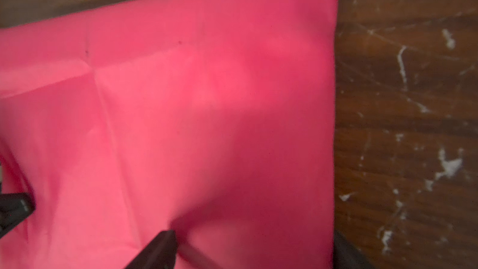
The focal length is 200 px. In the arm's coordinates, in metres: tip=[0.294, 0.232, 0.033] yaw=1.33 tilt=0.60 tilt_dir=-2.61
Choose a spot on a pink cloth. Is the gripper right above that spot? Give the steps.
Pink cloth: at (192, 86)
Where the gripper would land: (245, 244)
Error right in the image ~ -0.019 m
Error up in the image ~ 0.068 m
Image right, in the arm's axes = (cos(yaw), sin(yaw)) = (cos(1.33), sin(1.33)) = (0.238, 0.971)
Image up, in the arm's axes = (-sin(yaw), cos(yaw)) = (-0.971, 0.238)
Move = error right * image right + error up * image up = -0.019 * (0.238, 0.971) + 0.068 * (-0.971, 0.238) = (-0.071, -0.002) m
Target = tip + move = (0.294, 0.232) + (-0.071, -0.002) = (0.223, 0.230) m
Distance to move = sqrt((-0.071)**2 + (-0.002)**2) = 0.071 m
Lined up (within 0.02 m)? 0.071 >= 0.02, so no
